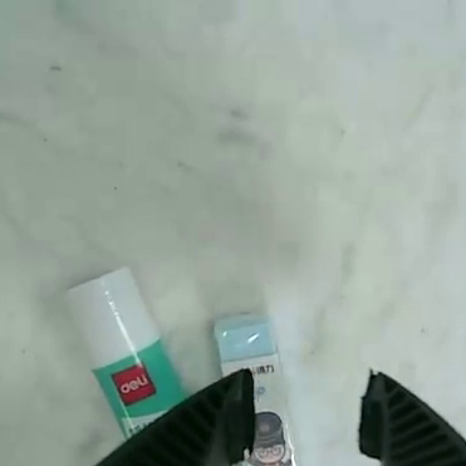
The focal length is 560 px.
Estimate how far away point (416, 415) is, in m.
0.115
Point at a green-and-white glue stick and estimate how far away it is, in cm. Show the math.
Location: (128, 358)
Edge pixels: (92, 365), (160, 335)
Size in pixels = √((160 - 92)² + (365 - 335)²) = 74 px
True size ≈ 1.9 cm
Distance from the camera = focal length × true size / size in pixels = 560 × 1.9 / 74 = 14.4 cm
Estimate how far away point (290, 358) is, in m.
0.166
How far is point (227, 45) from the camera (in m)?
0.155
